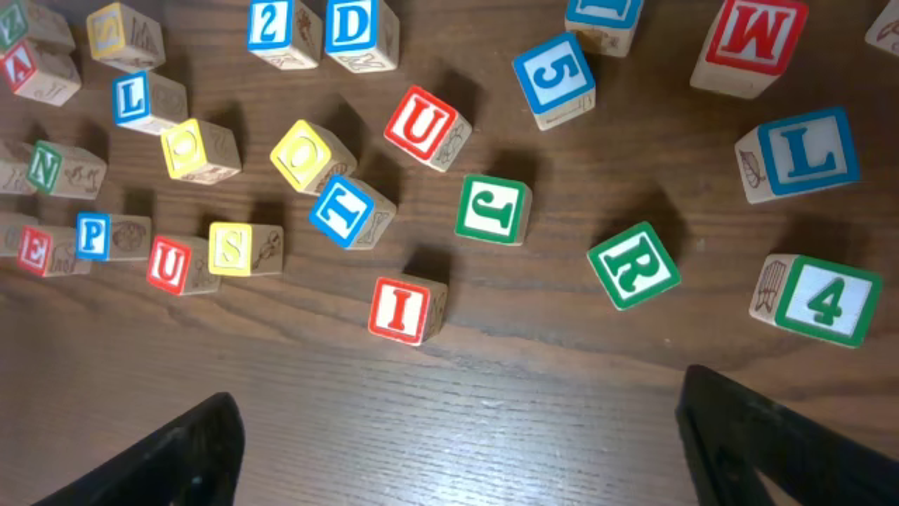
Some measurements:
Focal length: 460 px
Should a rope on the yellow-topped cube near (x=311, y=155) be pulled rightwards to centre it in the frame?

Yes

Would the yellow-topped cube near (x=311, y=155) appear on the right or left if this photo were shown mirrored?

Right

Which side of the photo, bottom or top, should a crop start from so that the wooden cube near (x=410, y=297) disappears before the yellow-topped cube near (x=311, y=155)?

Bottom

